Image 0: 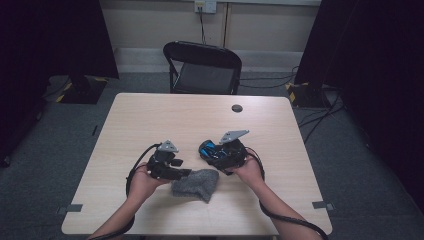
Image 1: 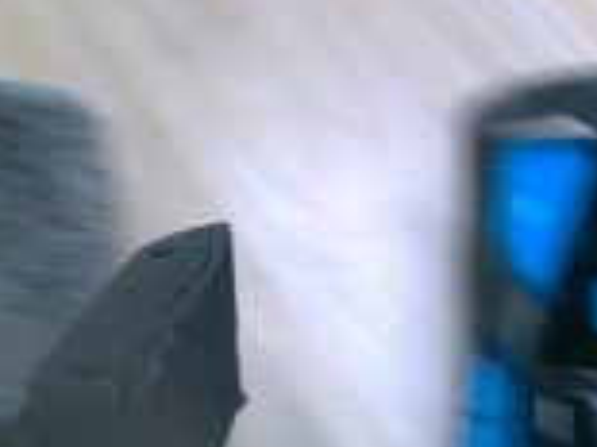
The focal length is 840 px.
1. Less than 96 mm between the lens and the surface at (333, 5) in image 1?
no
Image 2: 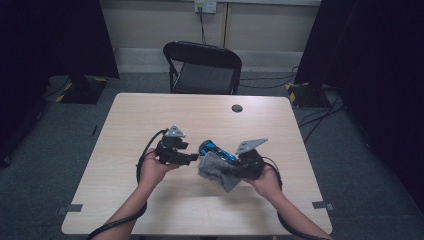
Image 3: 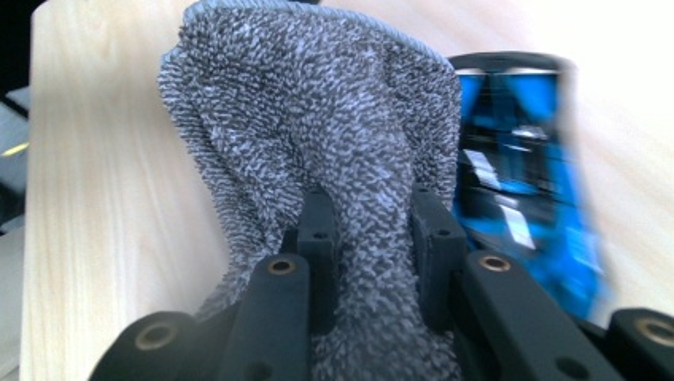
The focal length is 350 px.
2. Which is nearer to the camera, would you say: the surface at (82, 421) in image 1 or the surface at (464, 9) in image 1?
Should be the surface at (82, 421) in image 1.
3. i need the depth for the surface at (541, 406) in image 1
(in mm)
I'd estimate 127 mm.
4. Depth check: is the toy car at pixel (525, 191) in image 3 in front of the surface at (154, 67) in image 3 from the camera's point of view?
yes
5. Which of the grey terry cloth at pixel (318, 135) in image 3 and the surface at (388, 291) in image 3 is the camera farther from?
The grey terry cloth at pixel (318, 135) in image 3 is further away.
